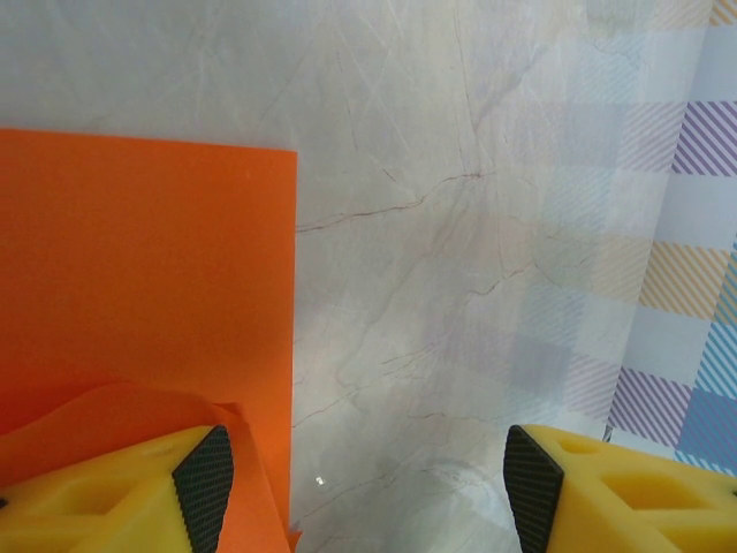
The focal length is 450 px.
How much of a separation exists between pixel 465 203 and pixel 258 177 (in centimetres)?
9.0

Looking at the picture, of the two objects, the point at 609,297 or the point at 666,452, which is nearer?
the point at 609,297

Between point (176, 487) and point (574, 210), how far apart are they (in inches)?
9.96

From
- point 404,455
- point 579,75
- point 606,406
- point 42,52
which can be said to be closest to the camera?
point 42,52

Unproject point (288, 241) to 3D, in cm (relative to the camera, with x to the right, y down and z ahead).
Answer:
(-1.6, -0.8, 10.0)

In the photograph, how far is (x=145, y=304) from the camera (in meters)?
0.078

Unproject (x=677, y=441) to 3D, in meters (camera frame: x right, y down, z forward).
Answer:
(0.407, 0.211, 0.576)

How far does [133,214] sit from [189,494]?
0.154ft

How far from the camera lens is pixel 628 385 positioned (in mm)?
601

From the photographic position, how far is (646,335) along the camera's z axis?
1.910 feet

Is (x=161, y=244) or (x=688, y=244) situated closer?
(x=161, y=244)

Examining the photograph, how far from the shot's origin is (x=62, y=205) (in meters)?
0.065

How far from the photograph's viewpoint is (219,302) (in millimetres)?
89

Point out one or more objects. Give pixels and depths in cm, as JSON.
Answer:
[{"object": "paper", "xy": [150, 265], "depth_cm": 7.7}]

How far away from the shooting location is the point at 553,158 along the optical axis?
0.709 ft

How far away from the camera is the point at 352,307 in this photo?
4.87 inches

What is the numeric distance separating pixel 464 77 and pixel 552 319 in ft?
0.596

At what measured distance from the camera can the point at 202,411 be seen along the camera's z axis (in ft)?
0.299
